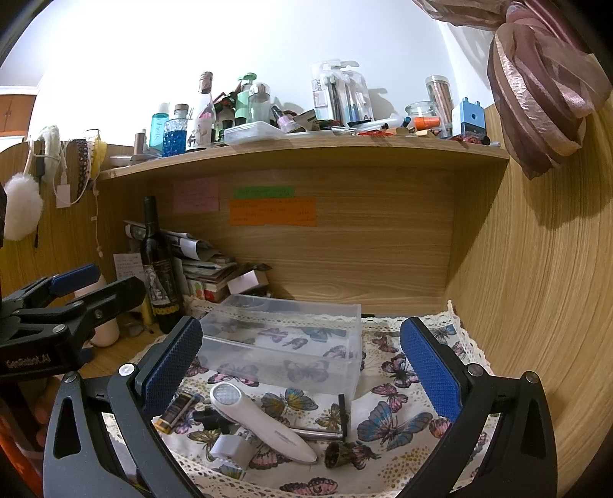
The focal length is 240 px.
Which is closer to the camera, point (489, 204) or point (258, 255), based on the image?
point (489, 204)

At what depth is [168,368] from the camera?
0.073m

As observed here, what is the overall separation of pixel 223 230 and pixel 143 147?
0.285m

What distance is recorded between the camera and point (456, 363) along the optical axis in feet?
0.217

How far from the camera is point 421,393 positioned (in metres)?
0.268

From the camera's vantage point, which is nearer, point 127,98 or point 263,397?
point 263,397

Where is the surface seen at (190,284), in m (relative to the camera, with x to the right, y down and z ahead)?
(-0.243, 0.067, 0.482)

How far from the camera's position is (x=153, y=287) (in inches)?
16.08

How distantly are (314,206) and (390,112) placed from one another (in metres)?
0.288

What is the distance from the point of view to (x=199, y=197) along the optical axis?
0.554 metres

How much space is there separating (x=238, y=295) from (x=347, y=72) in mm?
528

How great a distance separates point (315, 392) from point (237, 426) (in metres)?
0.121

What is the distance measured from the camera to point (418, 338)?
0.293 ft

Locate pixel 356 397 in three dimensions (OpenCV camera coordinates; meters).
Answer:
(0.079, 0.202, 0.283)

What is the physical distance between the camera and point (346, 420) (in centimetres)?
24.5

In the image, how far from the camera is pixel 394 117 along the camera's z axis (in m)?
0.275

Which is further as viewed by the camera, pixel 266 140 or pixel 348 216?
pixel 348 216

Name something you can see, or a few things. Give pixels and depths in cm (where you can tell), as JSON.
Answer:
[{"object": "clear plastic box", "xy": [284, 345]}, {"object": "wooden shelf", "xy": [307, 151], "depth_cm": 30.5}, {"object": "black razor", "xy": [342, 417], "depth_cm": 24.9}, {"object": "dark round cap", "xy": [337, 454], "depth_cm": 18.8}, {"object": "small white plug", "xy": [230, 448], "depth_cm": 17.1}, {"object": "dark wine bottle", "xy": [159, 272], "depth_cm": 40.8}]
